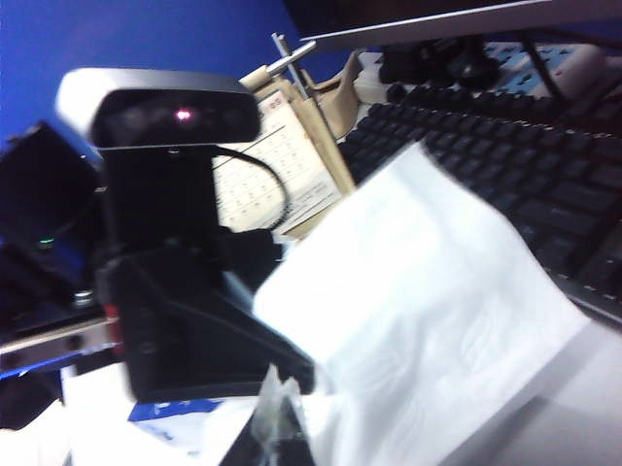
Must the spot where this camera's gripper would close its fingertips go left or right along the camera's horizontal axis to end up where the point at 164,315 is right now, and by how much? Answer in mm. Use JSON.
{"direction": "left", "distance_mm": 48}

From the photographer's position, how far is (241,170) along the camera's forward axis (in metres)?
0.405

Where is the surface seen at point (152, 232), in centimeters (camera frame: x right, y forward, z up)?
(-7.1, 19.1, 0.0)

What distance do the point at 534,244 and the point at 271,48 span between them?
1.603ft

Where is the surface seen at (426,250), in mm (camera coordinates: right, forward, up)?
(38, 152, -7)

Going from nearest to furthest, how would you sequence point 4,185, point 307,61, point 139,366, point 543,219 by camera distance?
point 139,366, point 4,185, point 543,219, point 307,61

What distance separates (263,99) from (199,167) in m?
0.206

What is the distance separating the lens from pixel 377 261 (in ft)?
0.498

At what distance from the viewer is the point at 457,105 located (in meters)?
0.395

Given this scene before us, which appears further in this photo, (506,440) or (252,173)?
(252,173)

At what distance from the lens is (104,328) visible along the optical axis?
0.550 feet

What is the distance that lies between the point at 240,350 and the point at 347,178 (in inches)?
10.85

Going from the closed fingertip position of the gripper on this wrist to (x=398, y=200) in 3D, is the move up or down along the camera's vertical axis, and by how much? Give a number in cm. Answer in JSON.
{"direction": "up", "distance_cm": 4.8}

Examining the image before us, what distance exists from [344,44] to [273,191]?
5.55 inches

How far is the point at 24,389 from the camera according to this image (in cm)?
104.7

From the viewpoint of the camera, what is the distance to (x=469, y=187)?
1.061 ft

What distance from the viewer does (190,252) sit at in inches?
7.32

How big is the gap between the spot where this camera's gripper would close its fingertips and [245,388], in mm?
61

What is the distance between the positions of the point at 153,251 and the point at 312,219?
259 mm

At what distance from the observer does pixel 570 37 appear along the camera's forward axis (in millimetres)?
401

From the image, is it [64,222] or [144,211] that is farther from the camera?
[64,222]

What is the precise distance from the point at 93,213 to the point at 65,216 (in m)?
0.013

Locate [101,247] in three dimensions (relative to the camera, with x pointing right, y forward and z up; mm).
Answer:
(-111, 230, -8)

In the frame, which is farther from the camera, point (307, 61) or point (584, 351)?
point (307, 61)

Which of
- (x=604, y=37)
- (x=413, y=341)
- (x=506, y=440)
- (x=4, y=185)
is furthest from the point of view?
(x=604, y=37)

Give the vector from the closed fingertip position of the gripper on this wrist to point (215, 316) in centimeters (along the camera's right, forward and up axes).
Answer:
(-2.7, 5.9, 0.8)

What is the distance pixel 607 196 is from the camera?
0.838ft
